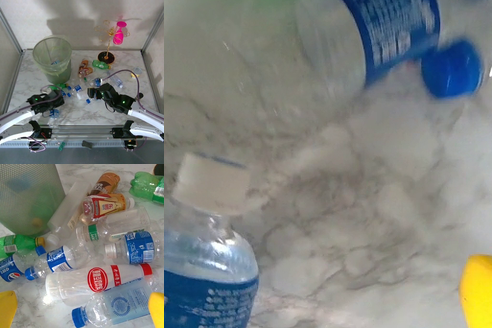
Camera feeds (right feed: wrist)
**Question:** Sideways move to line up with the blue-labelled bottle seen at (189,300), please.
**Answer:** 1.5 in to the left

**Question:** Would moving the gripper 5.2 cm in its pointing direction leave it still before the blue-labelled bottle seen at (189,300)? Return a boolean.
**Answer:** false

